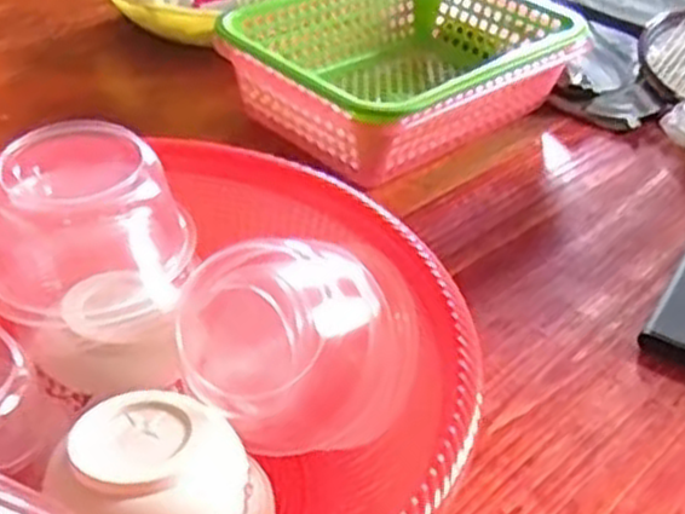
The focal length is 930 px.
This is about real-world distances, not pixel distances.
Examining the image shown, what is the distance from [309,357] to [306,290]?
39 millimetres

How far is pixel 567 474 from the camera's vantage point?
0.546 meters

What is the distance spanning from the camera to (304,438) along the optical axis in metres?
0.485

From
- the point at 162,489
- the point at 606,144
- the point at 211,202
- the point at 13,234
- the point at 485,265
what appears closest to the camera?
the point at 162,489

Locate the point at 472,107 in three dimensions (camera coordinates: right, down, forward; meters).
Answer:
(0.112, -0.130, 0.799)

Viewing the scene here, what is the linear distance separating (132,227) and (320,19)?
43.2 centimetres

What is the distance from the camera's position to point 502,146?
0.847 meters

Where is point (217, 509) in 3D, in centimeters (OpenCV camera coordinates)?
(-5.6, 11.3, 41.4)

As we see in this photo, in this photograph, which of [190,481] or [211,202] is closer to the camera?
[190,481]

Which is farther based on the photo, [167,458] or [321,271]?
[321,271]

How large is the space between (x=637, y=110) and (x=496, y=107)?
17.2cm

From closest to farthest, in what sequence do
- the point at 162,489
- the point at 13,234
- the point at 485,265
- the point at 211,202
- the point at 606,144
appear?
the point at 162,489 → the point at 13,234 → the point at 211,202 → the point at 485,265 → the point at 606,144

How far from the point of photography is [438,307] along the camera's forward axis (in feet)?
1.615

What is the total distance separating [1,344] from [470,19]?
62.8 centimetres

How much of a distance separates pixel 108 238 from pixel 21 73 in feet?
1.500

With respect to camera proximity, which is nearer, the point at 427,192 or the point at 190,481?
the point at 190,481

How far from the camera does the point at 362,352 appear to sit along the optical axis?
1.591 ft

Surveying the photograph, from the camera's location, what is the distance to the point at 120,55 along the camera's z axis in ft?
3.054

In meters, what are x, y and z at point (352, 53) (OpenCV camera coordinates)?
(0.010, -0.202, 0.924)

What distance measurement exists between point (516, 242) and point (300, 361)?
31.1 cm

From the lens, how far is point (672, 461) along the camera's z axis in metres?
0.559

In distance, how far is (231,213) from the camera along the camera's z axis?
0.566m

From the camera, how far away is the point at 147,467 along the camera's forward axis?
0.411m
